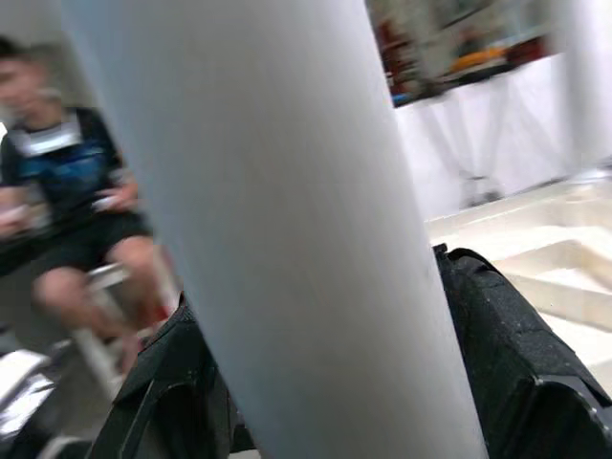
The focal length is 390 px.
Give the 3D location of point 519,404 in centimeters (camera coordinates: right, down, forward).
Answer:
(3.3, 2.7, 5.8)

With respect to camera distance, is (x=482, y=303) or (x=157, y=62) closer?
(x=157, y=62)

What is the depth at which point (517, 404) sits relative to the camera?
0.191ft

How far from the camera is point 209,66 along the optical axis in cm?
4.8

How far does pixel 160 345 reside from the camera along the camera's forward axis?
0.069 metres

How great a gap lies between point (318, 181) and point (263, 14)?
0.071 ft

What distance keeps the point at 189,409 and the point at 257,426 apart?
0.041 ft

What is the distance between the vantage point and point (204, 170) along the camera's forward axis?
0.170 ft

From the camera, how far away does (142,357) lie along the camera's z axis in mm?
68

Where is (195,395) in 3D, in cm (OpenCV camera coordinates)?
(-1.9, 2.8, 6.3)

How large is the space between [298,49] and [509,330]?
5.5 cm

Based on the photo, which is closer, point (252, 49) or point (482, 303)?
point (252, 49)

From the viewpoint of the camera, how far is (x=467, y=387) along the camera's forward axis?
6.2 centimetres

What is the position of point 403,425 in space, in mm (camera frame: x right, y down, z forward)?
(14, 29, 56)

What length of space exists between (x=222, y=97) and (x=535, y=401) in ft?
0.207

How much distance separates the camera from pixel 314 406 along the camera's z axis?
57 millimetres

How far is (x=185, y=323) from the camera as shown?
0.241 feet

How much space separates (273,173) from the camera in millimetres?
51
